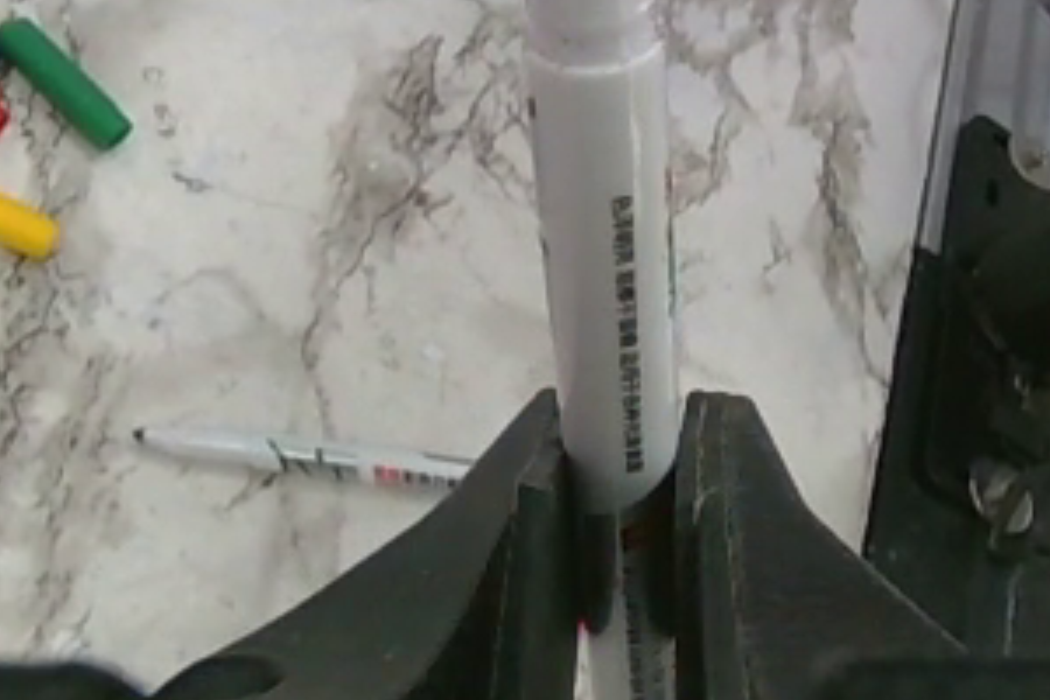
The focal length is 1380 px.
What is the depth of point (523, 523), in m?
0.104
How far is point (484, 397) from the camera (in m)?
0.411
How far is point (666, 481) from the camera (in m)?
0.121
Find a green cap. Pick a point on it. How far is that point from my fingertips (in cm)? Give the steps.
Where the fingertips would meet: pixel (635, 423), depth ≈ 14.9 cm
Green cap: pixel (26, 43), depth ≈ 36.7 cm
Forward = object depth − fingertip depth = 36.7 − 14.9 = 21.8 cm
Right of the fingertips ≈ -17.5 cm
Down from the fingertips ≈ -7.5 cm
Total distance = √(forward² + right² + down²) = √(21.8² + (-17.5)² + (-7.5)²) = 28.9 cm
